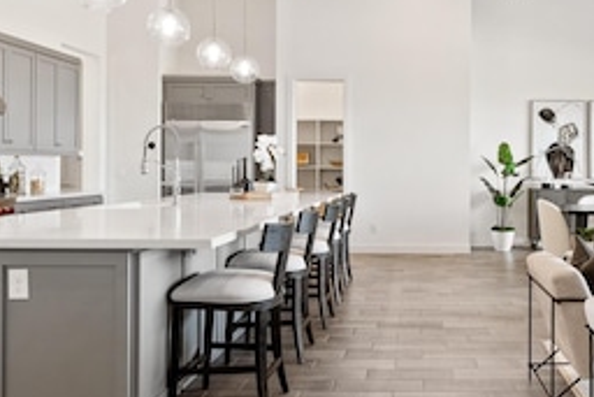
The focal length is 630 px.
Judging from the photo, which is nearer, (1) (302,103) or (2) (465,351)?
(2) (465,351)

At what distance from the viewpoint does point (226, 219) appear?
141 inches

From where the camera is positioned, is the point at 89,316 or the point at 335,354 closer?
the point at 89,316

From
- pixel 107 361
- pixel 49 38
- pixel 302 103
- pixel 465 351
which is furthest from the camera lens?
pixel 302 103

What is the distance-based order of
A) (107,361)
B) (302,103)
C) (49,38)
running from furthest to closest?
(302,103) > (49,38) > (107,361)

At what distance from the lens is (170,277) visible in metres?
3.26

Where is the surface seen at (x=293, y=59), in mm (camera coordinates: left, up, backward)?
(-25, 1843, -8413)

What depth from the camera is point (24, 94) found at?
23.6 feet

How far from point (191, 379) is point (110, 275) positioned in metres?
1.02

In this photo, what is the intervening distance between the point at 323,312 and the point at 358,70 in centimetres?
411

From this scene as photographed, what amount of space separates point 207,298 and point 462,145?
575 cm

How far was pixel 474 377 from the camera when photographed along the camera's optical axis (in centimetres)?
354

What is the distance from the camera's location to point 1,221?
11.7ft

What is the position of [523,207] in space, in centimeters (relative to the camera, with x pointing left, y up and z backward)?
(-328, -13, -869)

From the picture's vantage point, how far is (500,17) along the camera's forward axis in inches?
338

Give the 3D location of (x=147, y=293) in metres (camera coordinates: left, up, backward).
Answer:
(0.61, -0.41, -2.99)

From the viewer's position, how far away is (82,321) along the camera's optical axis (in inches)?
115

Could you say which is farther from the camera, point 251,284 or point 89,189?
point 89,189

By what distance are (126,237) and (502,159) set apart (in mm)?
6544

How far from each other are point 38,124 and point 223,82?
238 centimetres

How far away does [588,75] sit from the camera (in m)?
8.40

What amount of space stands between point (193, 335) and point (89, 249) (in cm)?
103

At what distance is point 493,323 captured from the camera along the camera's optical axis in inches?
183
